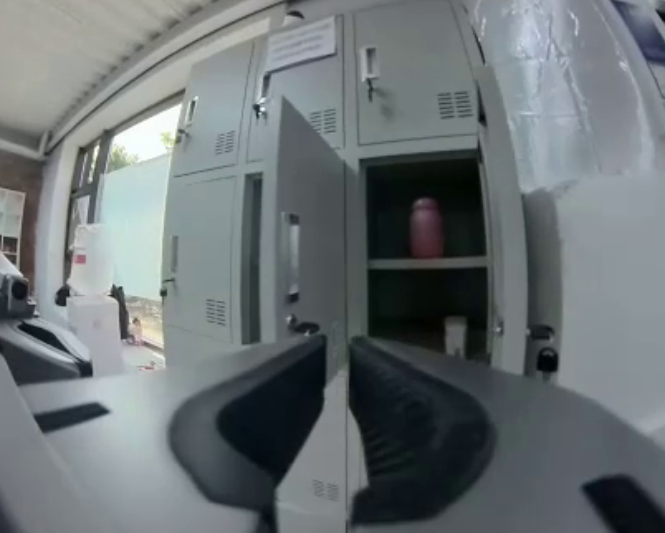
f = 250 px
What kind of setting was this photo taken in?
It was taken indoors, in a room with a large window or opening on the left.
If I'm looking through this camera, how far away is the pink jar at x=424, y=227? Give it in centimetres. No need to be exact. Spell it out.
Fifty-one centimetres.
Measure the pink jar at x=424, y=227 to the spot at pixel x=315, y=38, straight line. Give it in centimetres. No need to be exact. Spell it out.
Fifty-seven centimetres.
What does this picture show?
A gripper's two dark jaws point toward a bank of grey metal lockers, with some doors open and a pink container on a shelf inside one of them.
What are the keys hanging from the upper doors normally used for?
Locking and unlocking the doors
